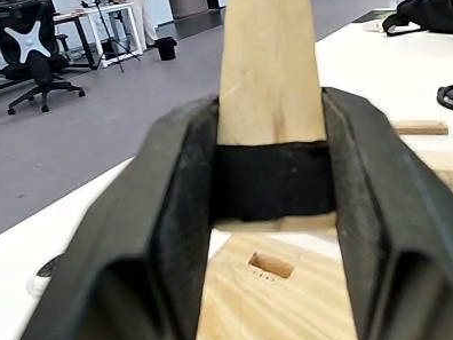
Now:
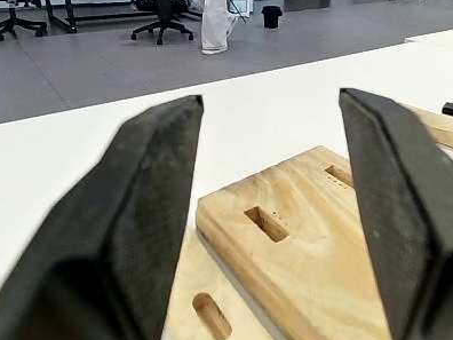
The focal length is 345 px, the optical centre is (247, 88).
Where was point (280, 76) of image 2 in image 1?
hidden
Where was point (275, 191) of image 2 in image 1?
hidden
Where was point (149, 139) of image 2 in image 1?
on the gripper
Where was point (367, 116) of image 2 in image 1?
on the gripper
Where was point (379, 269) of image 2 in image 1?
on the gripper
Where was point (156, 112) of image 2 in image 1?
on the gripper
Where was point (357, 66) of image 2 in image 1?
hidden
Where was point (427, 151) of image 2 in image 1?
on the gripper
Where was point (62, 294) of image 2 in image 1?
on the gripper
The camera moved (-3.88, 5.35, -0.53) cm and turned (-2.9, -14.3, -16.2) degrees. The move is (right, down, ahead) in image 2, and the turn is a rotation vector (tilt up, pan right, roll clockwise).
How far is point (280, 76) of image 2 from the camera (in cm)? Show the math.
Match in image 1: hidden, so can't triangulate
Depth ≈ 56.4 cm
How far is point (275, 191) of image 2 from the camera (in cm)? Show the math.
Match in image 1: hidden, so can't triangulate
Depth ≈ 25.0 cm
